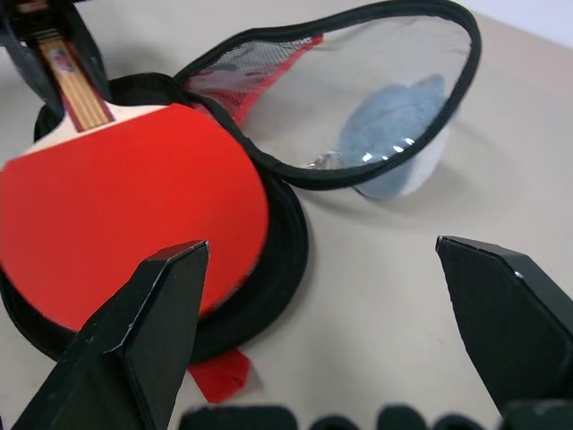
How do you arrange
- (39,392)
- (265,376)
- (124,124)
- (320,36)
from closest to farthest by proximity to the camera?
(39,392) < (265,376) < (124,124) < (320,36)

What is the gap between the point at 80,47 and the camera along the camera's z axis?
0.248 metres

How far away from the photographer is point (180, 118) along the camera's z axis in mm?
246

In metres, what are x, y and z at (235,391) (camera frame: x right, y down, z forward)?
(-0.023, 0.085, 0.170)

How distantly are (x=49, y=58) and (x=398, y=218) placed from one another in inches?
10.88

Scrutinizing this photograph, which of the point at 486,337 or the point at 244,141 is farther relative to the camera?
the point at 244,141

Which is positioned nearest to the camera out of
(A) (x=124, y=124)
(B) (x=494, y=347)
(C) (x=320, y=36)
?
(B) (x=494, y=347)

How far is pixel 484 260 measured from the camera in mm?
78

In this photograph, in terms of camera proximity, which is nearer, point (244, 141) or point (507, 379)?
point (507, 379)

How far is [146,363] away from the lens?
6.2 cm

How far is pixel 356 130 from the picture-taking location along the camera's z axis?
23.2cm

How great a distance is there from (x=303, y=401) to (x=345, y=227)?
11.8 cm

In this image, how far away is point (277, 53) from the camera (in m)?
0.315

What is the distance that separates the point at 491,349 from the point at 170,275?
0.070 metres

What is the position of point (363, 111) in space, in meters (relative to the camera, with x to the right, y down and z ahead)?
(0.054, -0.070, 0.238)

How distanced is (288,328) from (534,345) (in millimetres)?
144

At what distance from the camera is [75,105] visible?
0.777 feet

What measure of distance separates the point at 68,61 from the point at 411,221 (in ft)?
0.900

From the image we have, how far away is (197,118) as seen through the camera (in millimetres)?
248

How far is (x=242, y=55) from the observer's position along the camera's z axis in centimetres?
34.8

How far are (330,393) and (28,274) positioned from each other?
16.1 centimetres

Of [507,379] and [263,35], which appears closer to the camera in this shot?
[507,379]

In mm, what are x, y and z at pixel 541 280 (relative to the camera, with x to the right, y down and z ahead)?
(51, 13, 68)
